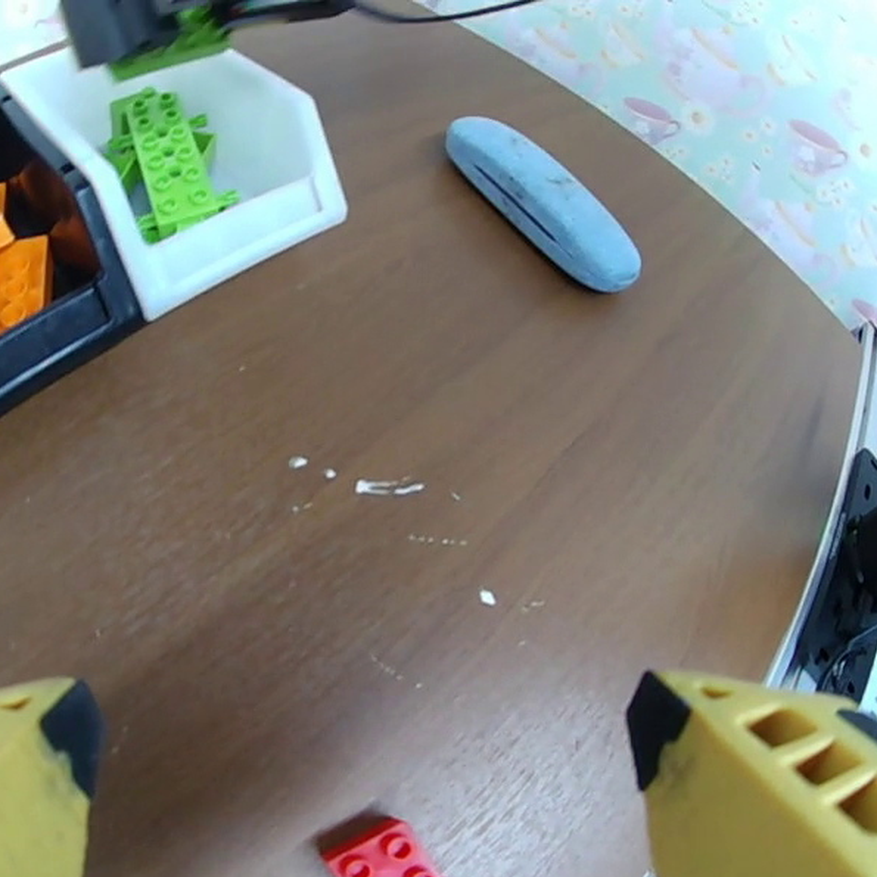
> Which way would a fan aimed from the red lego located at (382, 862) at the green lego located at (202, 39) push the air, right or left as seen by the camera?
left
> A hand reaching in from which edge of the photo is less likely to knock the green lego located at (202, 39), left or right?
right
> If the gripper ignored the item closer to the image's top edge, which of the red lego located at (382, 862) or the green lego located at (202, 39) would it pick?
the red lego
